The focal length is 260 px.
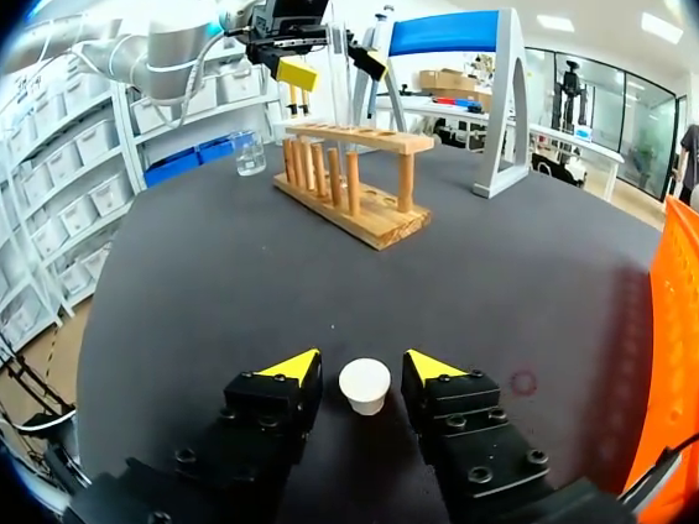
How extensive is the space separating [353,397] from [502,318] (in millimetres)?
109

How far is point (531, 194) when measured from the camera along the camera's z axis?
28.9 centimetres

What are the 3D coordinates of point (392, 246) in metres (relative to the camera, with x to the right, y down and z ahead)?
(0.036, -0.013, 0.218)

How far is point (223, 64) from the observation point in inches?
56.37

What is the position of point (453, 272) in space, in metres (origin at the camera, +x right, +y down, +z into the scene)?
(0.077, 0.008, 0.183)

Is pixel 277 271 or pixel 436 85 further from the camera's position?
pixel 436 85

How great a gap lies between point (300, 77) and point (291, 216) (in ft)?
0.493

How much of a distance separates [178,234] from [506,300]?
36.1 cm

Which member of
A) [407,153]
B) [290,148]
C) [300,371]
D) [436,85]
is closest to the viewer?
[300,371]

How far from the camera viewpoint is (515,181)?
31.8 centimetres

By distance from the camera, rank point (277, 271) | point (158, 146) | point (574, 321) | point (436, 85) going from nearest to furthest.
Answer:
point (574, 321), point (277, 271), point (158, 146), point (436, 85)

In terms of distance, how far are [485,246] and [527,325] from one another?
0.295 feet

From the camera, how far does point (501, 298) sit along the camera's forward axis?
155mm

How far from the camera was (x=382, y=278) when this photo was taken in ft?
0.613

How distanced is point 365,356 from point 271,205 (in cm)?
24.4

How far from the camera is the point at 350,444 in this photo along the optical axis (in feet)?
0.319

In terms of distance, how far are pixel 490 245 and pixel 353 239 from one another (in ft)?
0.405

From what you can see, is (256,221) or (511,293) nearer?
(511,293)

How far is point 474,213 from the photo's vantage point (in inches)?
9.98

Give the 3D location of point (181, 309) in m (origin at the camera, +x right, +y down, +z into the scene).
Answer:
(-0.137, 0.038, 0.177)

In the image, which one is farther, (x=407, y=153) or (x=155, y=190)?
(x=155, y=190)

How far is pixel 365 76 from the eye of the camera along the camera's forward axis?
0.402 meters

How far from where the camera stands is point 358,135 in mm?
221
